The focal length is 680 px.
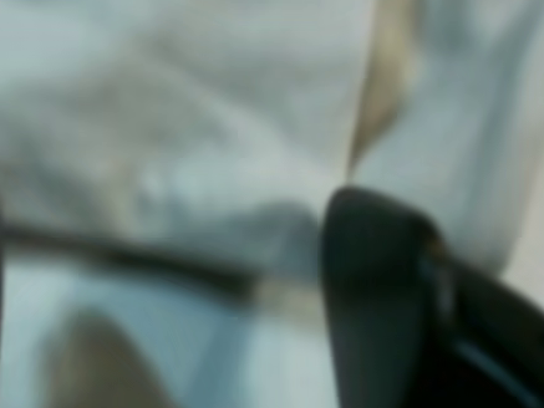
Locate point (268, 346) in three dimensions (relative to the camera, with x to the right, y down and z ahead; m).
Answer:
(-0.001, 0.027, 0.128)

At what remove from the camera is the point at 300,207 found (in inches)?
5.21

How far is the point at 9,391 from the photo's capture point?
12.0 cm

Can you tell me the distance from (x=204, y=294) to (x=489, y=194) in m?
0.06

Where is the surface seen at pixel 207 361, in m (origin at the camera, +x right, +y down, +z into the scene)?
(-0.012, 0.030, 0.126)

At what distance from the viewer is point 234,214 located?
13.0cm

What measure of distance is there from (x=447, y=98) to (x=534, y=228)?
30mm

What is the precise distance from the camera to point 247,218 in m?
0.13

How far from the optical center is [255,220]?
13.0cm

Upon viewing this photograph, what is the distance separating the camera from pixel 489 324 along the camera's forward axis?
0.08 meters

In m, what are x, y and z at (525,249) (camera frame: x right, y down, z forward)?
(0.046, 0.009, 0.136)

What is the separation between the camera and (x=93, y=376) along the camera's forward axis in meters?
0.12

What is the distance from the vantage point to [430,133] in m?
0.14

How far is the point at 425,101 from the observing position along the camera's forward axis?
14.5cm
